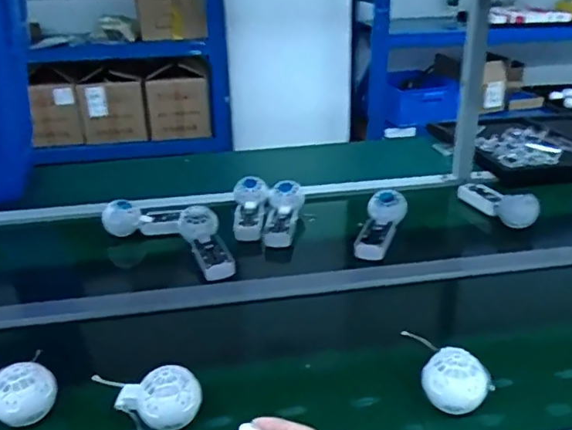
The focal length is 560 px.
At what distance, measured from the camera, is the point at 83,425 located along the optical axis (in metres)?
0.592

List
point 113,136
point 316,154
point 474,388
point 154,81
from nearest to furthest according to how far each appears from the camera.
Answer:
point 474,388, point 316,154, point 154,81, point 113,136

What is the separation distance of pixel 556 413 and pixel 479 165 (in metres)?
0.638

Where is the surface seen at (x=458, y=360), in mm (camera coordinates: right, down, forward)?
(178, 150, 575)

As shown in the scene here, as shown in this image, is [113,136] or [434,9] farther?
[113,136]

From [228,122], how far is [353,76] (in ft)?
2.064

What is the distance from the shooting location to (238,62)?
7.862 ft

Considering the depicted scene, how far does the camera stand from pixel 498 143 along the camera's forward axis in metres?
1.272

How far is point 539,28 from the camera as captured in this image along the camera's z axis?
2.459m

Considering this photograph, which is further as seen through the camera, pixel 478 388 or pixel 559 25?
pixel 559 25

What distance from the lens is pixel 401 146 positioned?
2091 millimetres

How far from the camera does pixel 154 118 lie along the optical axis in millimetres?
2432

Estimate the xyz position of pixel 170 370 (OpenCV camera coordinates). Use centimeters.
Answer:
(-11.8, 15.9, 56.9)

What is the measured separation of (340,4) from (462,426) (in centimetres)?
222.5

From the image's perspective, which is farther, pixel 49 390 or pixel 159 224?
pixel 159 224

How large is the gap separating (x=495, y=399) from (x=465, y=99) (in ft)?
2.115

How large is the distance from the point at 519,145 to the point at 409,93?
1.381 metres

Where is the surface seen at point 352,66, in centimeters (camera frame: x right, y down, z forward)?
(31.0, -69.5, 259.6)

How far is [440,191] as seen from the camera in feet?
3.940

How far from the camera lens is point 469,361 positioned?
1.899 feet

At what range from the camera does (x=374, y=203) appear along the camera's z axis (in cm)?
95.6

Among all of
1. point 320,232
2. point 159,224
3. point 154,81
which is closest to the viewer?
point 159,224

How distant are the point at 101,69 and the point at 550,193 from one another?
1.938m
